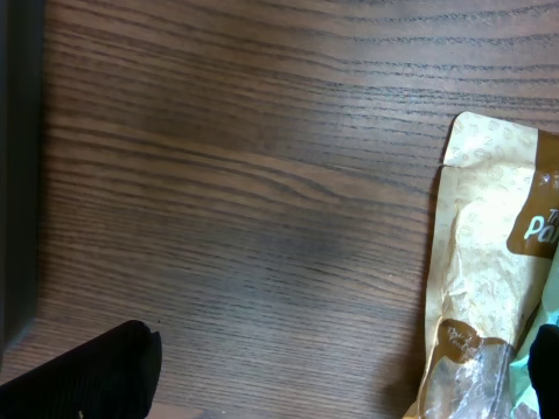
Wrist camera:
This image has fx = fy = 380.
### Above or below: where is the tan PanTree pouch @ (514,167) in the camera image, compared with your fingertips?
above

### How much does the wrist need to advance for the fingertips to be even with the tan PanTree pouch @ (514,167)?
10.7 cm

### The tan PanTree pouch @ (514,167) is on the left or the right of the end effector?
right

